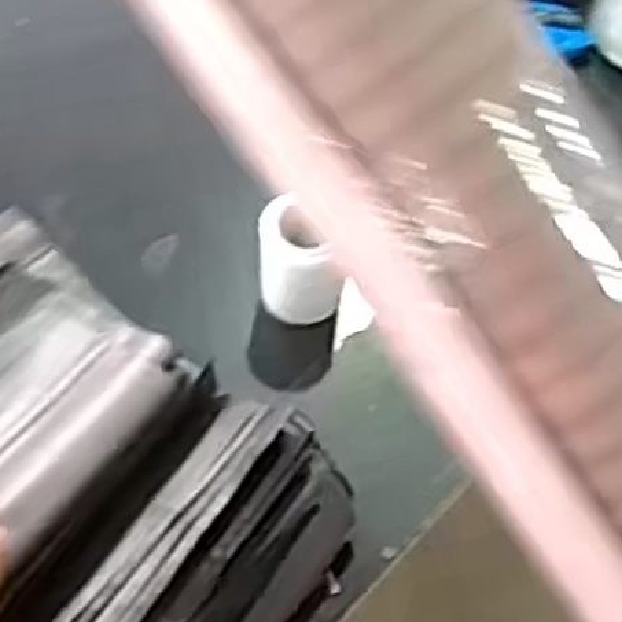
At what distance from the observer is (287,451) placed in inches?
20.97

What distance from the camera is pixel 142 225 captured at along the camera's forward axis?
2.176 ft

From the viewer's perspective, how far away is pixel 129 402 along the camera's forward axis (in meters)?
0.551

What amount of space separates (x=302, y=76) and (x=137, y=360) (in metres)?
0.315

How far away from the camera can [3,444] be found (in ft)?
1.788

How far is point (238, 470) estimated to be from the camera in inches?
20.41

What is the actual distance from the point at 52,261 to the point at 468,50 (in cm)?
38.8

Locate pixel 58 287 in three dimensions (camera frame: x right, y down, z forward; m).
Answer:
(-0.143, -0.014, 0.608)

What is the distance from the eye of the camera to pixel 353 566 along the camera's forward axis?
0.554 meters

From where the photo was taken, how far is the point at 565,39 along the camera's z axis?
75.7 cm

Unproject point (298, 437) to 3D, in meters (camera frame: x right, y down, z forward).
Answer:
(-0.006, 0.062, 0.536)

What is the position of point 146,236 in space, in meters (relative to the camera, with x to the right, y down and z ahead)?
(-0.102, -0.047, 0.661)

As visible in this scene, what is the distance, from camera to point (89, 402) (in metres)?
0.552

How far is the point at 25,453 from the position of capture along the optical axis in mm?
539
